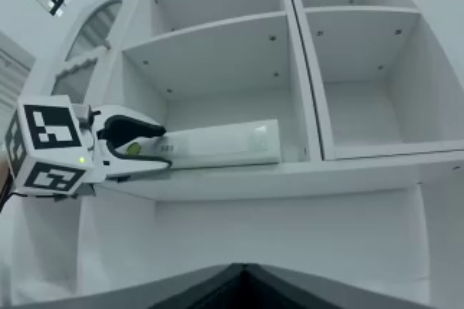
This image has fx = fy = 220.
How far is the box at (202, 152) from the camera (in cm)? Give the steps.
Real span ~ 5.7 cm
Edges: (200, 128), (204, 167)
Span in pixels = sqrt((204 - 200)**2 + (167 - 128)**2) = 39 px
Depth = focal length * real span / span in pixels = 220 * 5.7 / 39 = 32.2 cm
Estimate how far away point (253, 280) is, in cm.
9.5
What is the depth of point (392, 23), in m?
0.37
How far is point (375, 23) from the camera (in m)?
0.38
